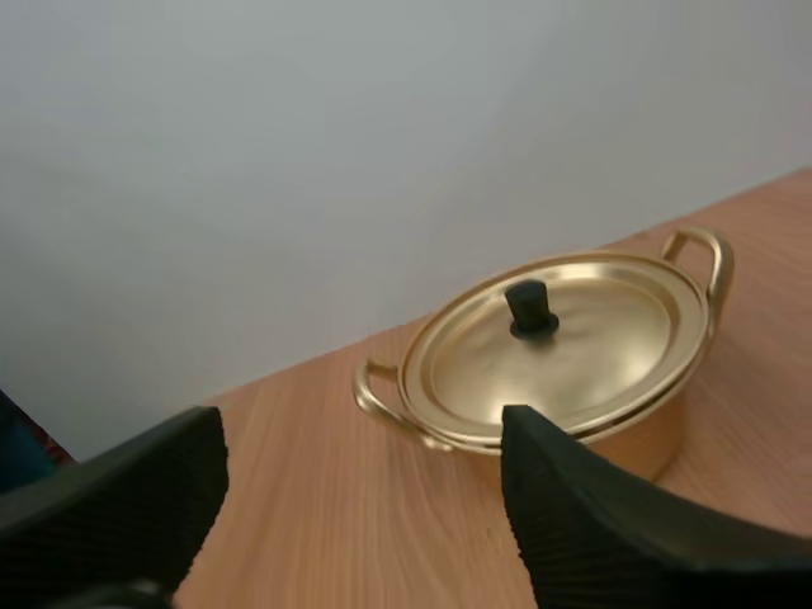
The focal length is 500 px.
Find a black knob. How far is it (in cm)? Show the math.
Position in the image: (534, 322)
Edges: (520, 284), (539, 338)
Apparent size = sqrt((539 - 520)^2 + (338 - 284)^2) = 57 px
Actual size: about 3.1 cm
Distance = focal length * actual size / apparent size = 500 * 3.1 / 57 = 27.2 cm
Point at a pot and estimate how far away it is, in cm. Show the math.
Position in the image: (596, 336)
Edges: (379, 418), (710, 343)
Apparent size = sqrt((710 - 379)^2 + (418 - 343)^2) = 339 px
Actual size: about 16.2 cm
Distance = focal length * actual size / apparent size = 500 * 16.2 / 339 = 23.9 cm
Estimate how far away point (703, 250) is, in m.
0.41
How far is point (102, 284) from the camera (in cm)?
47.2
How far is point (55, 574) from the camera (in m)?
0.07
